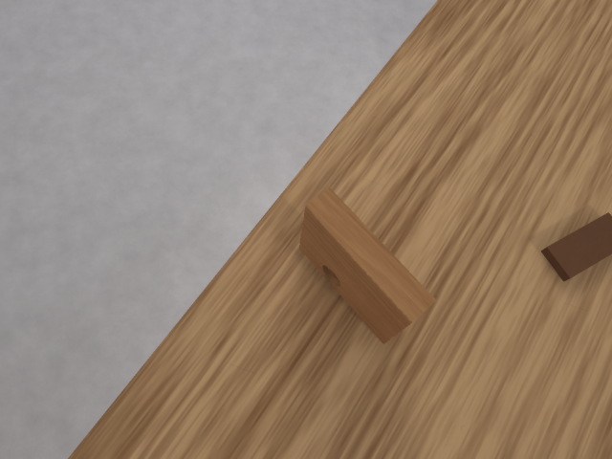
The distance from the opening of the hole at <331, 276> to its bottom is 4 mm.
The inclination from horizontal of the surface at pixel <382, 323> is 90 degrees.
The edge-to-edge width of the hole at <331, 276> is 20 mm.
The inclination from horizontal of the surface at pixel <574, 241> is 0 degrees.
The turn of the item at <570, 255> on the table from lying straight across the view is 28 degrees.
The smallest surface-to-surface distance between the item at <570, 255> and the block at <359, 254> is 132 mm.
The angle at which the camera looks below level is 67 degrees.
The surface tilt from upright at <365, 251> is 90 degrees.
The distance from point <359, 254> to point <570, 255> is 194 mm.
